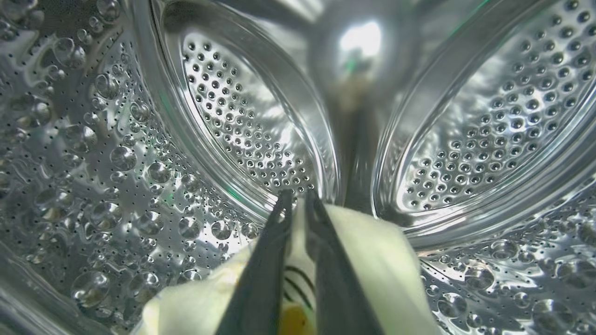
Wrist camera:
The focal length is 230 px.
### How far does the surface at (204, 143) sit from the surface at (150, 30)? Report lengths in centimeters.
Approximately 13 cm

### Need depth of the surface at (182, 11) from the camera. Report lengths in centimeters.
Approximately 22 cm

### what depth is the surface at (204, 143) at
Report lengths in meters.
Approximately 0.29 m

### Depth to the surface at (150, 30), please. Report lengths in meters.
Approximately 0.22 m

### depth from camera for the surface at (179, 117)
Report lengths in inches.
Approximately 11 in

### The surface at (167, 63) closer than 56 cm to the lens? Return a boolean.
True

